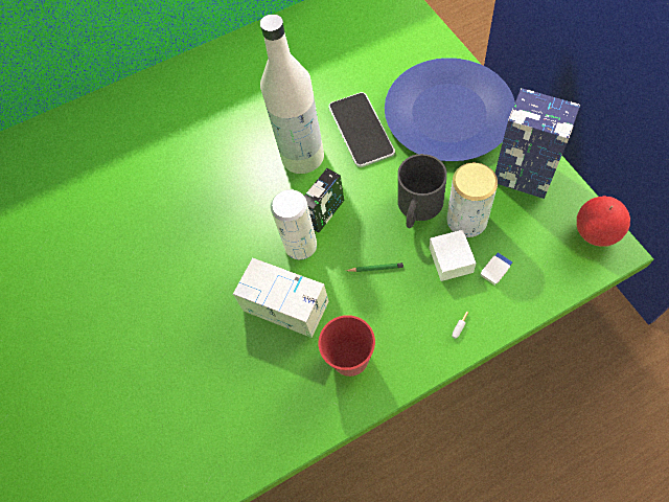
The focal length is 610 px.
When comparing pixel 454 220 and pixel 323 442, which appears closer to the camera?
pixel 323 442

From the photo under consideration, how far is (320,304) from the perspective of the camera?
91.7 cm

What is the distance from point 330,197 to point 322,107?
0.773ft

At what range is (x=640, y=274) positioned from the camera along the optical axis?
156.1 centimetres

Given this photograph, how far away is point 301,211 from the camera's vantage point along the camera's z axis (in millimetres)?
882

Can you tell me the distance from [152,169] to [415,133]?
0.47 meters

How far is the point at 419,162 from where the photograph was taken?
0.99 metres

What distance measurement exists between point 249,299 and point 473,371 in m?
0.91

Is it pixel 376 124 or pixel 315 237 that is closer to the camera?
pixel 315 237

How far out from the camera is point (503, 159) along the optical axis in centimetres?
96.3

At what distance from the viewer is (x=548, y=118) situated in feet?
2.88

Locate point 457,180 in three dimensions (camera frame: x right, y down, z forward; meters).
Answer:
(0.180, -0.104, 0.895)

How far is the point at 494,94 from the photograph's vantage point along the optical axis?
1.10 meters

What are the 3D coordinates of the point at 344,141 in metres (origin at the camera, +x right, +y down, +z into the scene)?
(0.018, -0.194, 1.092)

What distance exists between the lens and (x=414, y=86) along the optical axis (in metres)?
1.12

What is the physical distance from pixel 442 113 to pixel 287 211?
0.39m

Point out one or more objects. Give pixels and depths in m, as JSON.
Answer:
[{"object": "box", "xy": [281, 297], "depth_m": 0.894}, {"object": "block", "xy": [452, 255], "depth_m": 0.937}, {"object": "plug", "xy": [496, 269], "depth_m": 0.949}, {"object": "can", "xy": [294, 224], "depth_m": 0.890}]

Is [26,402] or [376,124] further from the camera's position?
[376,124]
